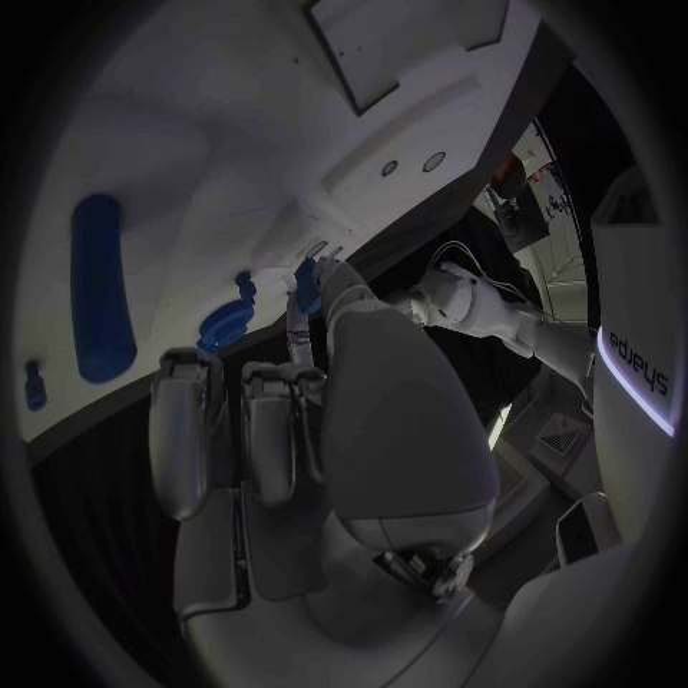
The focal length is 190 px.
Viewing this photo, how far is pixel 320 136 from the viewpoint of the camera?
0.072 meters

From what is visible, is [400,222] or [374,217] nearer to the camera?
[374,217]

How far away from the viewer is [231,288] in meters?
0.153

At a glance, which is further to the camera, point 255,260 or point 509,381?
point 509,381

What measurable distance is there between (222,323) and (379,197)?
0.579 ft

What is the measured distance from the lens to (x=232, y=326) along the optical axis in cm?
18.1

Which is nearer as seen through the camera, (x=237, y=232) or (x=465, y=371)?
(x=237, y=232)

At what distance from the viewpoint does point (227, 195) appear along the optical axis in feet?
0.235

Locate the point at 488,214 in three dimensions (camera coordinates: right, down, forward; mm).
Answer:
(1098, -769, 1045)

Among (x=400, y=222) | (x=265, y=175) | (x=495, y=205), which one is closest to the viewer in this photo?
(x=265, y=175)

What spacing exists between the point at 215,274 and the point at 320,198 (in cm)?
8.7

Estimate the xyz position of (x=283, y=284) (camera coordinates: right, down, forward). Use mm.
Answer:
(-71, -60, 230)

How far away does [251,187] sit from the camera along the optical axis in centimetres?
7.7

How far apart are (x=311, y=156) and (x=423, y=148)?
3.45 inches

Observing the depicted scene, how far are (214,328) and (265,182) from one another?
5.32 inches

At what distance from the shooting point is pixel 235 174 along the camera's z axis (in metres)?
0.064

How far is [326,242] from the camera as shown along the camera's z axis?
17.3cm

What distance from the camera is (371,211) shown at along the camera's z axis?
0.173 meters

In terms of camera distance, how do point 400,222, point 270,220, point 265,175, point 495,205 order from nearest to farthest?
point 265,175, point 270,220, point 400,222, point 495,205

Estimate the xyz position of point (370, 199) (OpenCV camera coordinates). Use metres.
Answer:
(0.027, -0.100, 0.147)

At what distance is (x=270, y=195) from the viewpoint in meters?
0.091

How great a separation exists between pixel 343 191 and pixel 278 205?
0.046 meters
